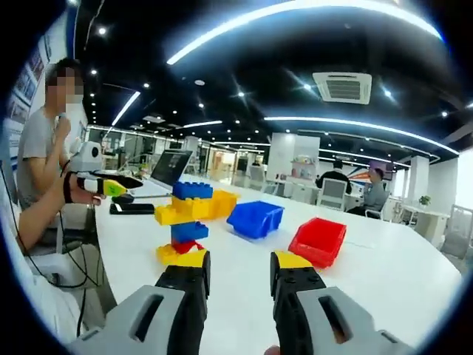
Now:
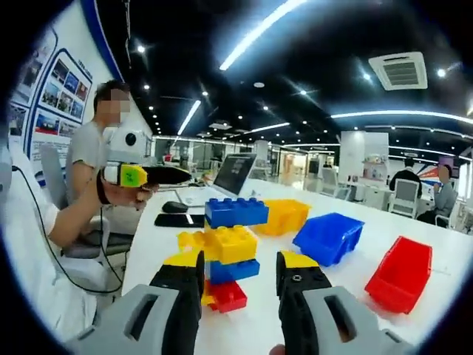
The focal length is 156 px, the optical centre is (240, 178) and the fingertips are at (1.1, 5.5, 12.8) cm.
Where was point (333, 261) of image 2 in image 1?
[260, 235]
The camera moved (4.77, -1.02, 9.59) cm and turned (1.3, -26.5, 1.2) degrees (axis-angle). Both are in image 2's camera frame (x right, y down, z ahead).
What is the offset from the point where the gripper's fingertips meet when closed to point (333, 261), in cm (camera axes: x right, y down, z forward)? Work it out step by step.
Match in image 1: (260, 235)
Lens distortion: too large to triangulate
Depth ≈ 25.8 cm
Right of the camera ≈ 20.3 cm
Down from the camera ≈ 18.0 cm
From the fingertips = (right, down, depth) − fingertips = (20.3, 18.0, 25.8) − (1.1, 5.5, 12.8) = (19.2, 12.5, 13.0) cm
If I closed now, would that point be between the fingertips? no
